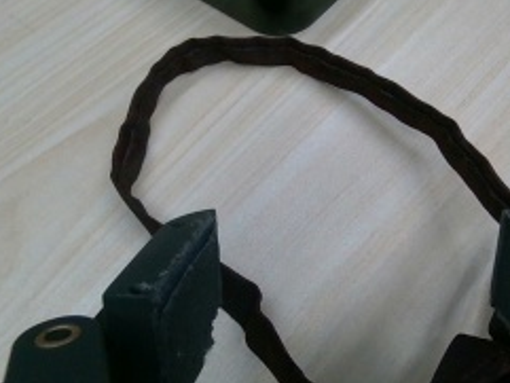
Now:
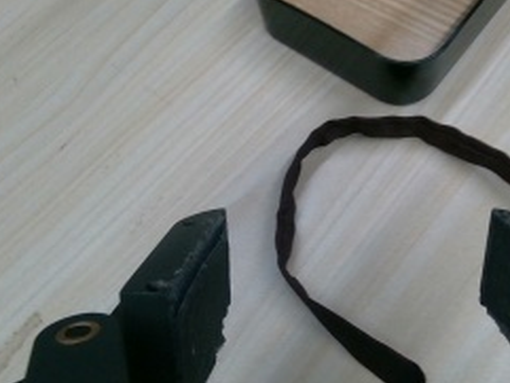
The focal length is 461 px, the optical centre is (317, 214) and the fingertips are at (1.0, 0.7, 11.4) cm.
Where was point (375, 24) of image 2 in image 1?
out of view
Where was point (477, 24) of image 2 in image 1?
out of view
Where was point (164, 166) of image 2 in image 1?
[15, 90]
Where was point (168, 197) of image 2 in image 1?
[14, 121]
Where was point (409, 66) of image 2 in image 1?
out of view
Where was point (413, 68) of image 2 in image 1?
out of view
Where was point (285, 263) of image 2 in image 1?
[130, 184]
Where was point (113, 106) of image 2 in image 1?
out of view
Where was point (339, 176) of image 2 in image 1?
[203, 102]
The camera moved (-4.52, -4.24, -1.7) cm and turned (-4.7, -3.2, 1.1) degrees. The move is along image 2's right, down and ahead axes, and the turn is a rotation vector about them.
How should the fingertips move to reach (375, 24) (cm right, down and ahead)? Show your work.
Same point in image 1: out of view, so can't triangulate
Estimated depth ≈ 21.3 cm
Right of the camera = (x − centre x) × depth / focal length = (375 − 317) × 21.3 / 461 = 2.7 cm
Down from the camera = (y − centre y) × depth / focal length = (24 − 214) × 21.3 / 461 = -8.8 cm
From the fingertips = (right, down, depth) − fingertips = (2.7, -8.8, 21.3) − (1.0, 0.7, 11.4) = (1.7, -9.5, 9.9) cm
Between the fingers? no
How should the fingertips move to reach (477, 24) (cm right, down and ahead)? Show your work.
Same point in image 1: out of view, so can't triangulate
Estimated depth ≈ 20.1 cm
Right of the camera = (x − centre x) × depth / focal length = (477 − 317) × 20.1 / 461 = 7.0 cm
Down from the camera = (y − centre y) × depth / focal length = (24 − 214) × 20.1 / 461 = -8.3 cm
From the fingertips = (right, down, depth) − fingertips = (7.0, -8.3, 20.1) − (1.0, 0.7, 11.4) = (6.0, -9.0, 8.7) cm
Between the fingers? no
